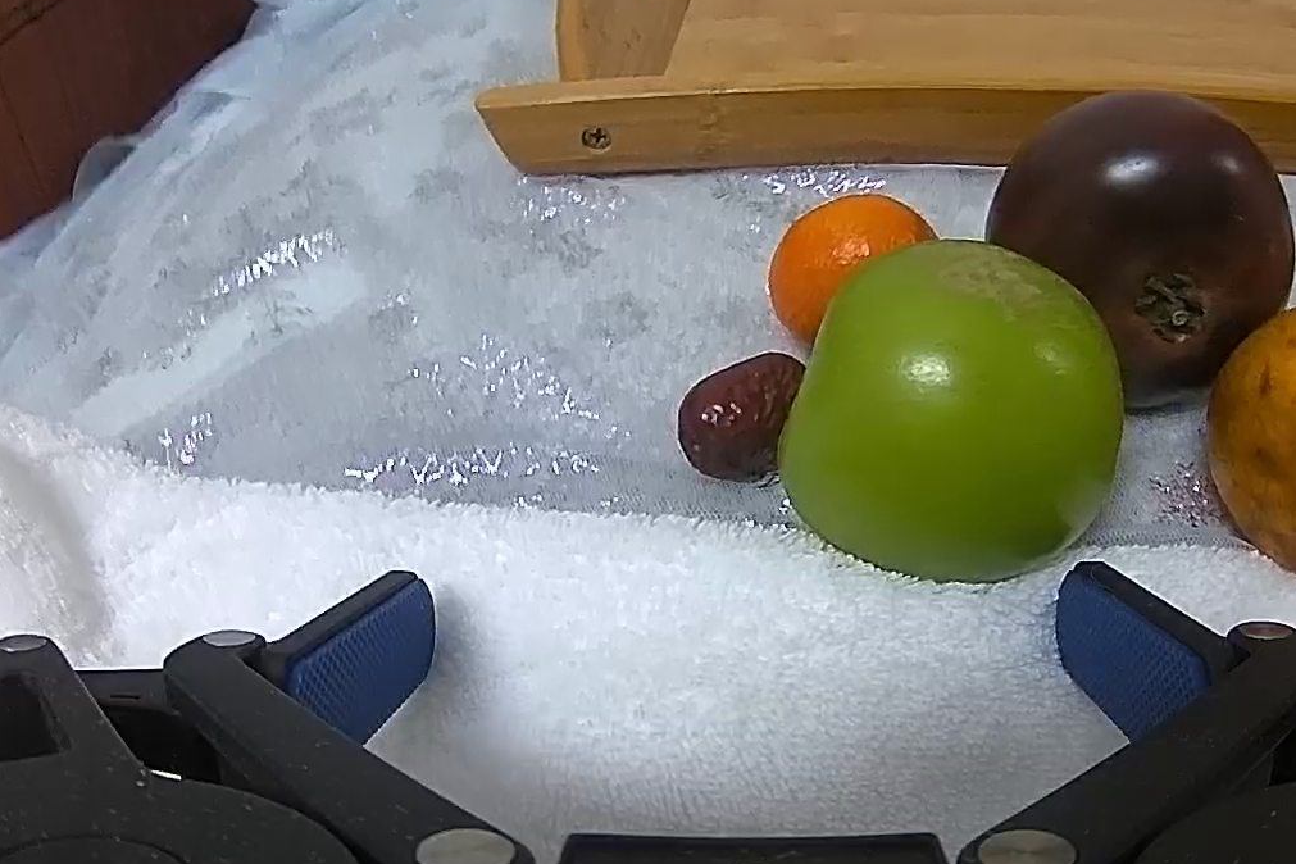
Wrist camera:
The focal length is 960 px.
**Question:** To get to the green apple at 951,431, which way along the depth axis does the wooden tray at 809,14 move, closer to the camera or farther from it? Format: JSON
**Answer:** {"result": "closer"}

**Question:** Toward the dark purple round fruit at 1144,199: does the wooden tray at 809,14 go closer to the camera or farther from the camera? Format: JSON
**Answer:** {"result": "closer"}

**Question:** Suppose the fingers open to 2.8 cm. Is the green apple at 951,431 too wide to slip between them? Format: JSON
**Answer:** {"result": true}

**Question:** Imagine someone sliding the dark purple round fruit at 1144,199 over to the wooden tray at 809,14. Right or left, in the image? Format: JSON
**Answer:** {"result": "left"}

